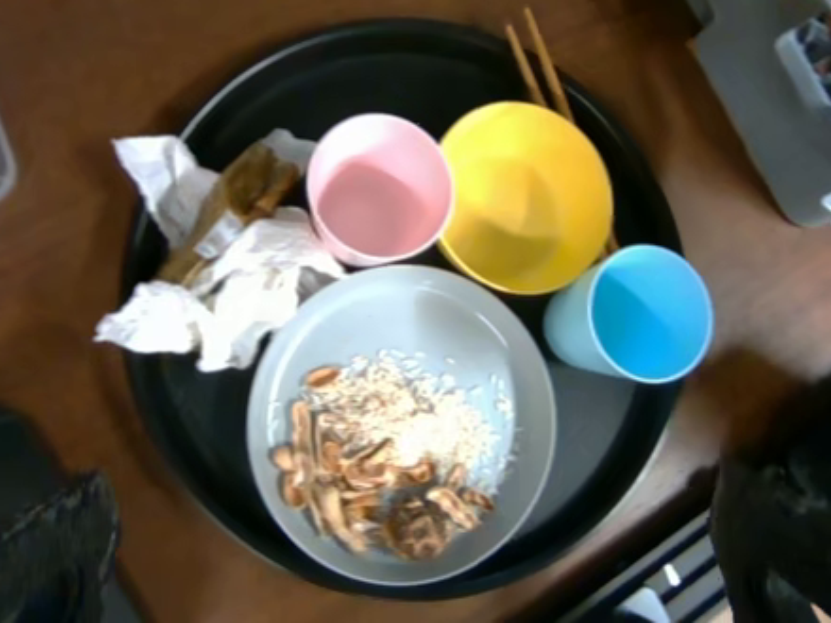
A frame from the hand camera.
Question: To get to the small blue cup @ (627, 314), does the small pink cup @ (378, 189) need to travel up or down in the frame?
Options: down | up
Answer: down

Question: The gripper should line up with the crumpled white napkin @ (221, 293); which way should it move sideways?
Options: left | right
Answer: left

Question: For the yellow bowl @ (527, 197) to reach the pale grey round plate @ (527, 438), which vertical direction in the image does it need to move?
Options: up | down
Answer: down

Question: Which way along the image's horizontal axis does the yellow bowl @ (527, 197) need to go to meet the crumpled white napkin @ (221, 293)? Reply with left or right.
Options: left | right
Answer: left

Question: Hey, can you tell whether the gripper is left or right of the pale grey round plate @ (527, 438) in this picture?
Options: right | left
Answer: left

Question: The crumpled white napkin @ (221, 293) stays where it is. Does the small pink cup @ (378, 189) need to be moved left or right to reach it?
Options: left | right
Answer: left

